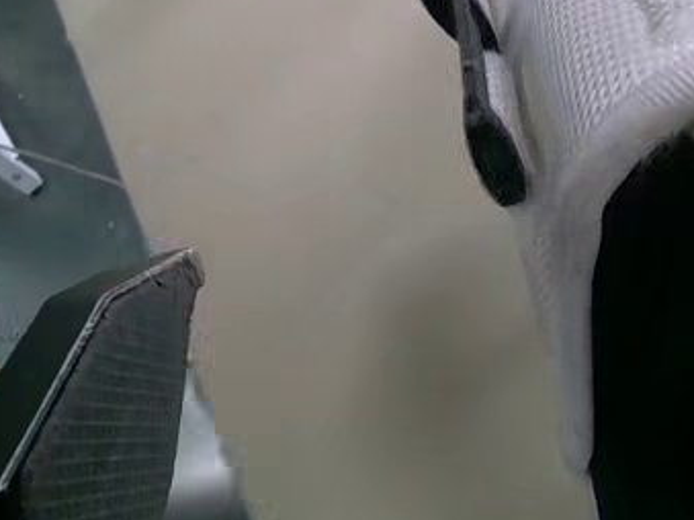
The camera sees point (631, 62) at a depth of 8.0 centimeters.
Measured from the camera, point (379, 510) is 15.0 centimeters away.
Looking through the camera, point (613, 134) is about 7.7 centimeters away.
The camera is separated from point (570, 150) by 8.2 centimeters.
